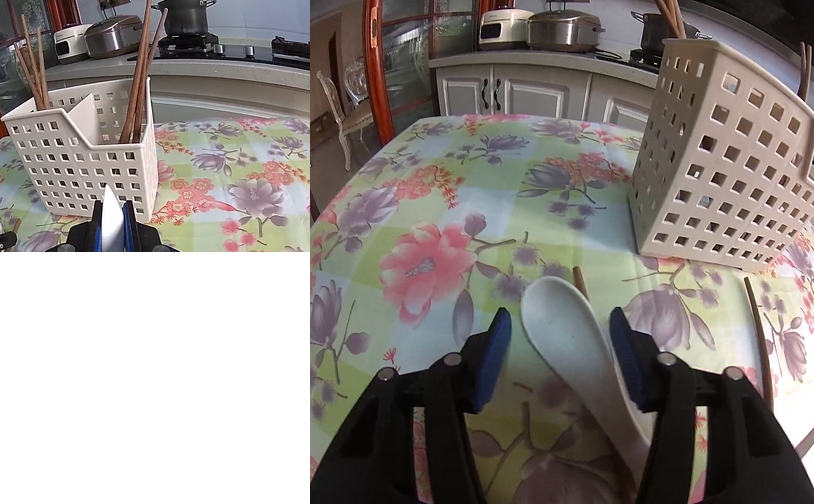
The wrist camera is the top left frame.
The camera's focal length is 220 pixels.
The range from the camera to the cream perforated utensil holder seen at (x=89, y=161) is 204 mm.
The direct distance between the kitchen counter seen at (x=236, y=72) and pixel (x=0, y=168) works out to 629 mm.
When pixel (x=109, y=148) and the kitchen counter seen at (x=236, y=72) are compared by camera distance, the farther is the kitchen counter seen at (x=236, y=72).
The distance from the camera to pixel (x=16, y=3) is 1168 mm.
